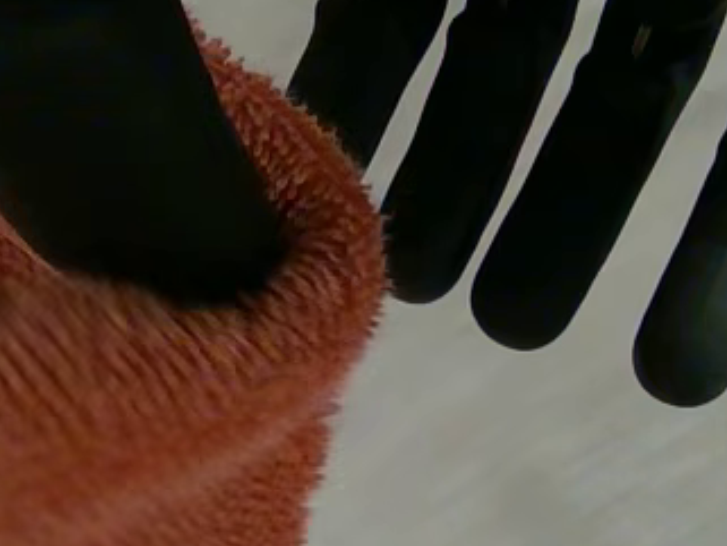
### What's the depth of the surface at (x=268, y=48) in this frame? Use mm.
I'd say 634 millimetres.

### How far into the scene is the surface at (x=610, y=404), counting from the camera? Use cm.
Depth: 54.7 centimetres.

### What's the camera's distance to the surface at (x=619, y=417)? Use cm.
Roughly 54.4 centimetres from the viewpoint.

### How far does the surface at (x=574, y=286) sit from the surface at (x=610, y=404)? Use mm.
~436 millimetres

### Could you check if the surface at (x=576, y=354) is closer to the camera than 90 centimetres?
Yes.

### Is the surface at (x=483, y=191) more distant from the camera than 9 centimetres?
Yes.

